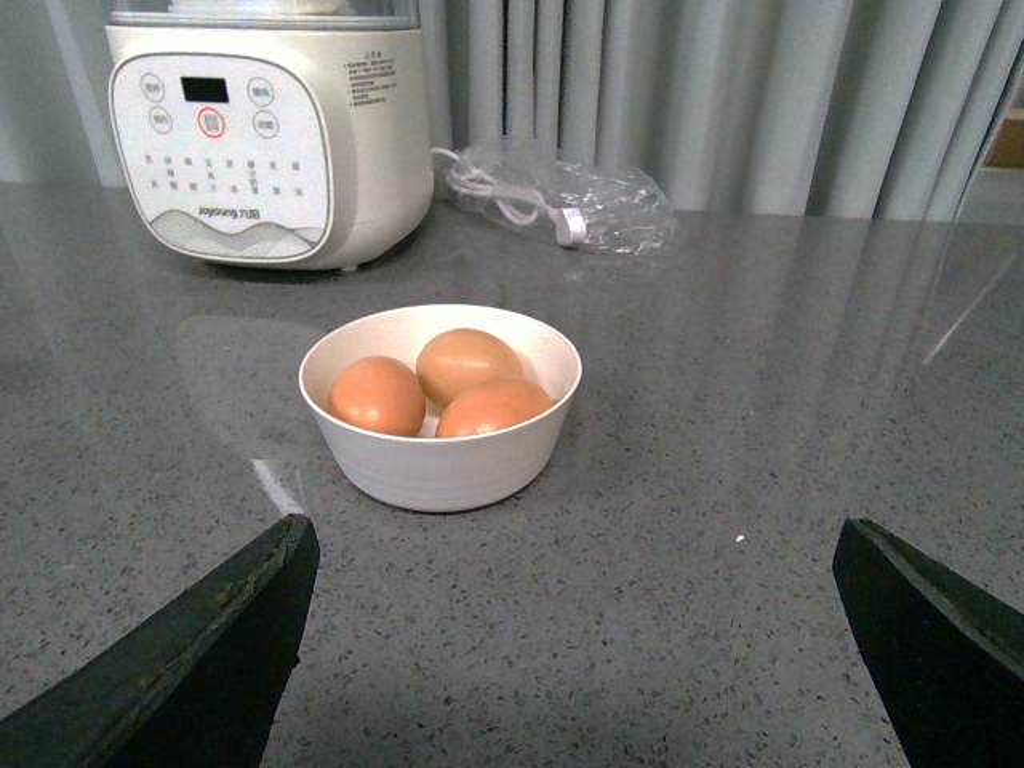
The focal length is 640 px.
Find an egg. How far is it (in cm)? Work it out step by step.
Position in the image: (375, 396)
Opposite edges: (335, 382), (425, 405)
Apparent span = sqrt((425 - 335)**2 + (405 - 382)**2) = 93 px
Actual span ~ 3.9 cm
Distance = focal length * actual span / apparent span = 640 * 3.9 / 93 = 26.8 cm
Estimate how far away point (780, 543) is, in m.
0.248
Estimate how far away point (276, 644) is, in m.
0.087
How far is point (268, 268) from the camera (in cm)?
49.0
